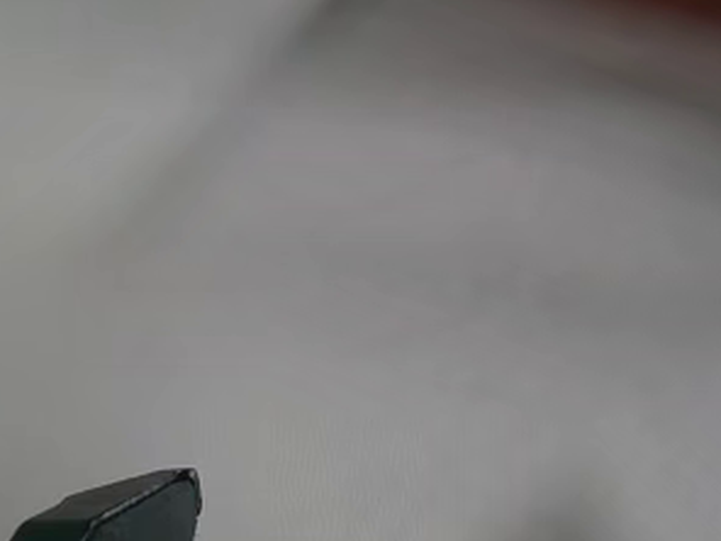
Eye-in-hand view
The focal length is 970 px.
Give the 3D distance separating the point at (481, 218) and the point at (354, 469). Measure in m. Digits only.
0.059

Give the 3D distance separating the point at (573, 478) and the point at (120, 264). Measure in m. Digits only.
0.083

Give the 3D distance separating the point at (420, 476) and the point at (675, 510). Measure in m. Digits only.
0.038

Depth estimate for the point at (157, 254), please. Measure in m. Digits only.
0.168

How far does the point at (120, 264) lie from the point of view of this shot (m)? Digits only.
0.166

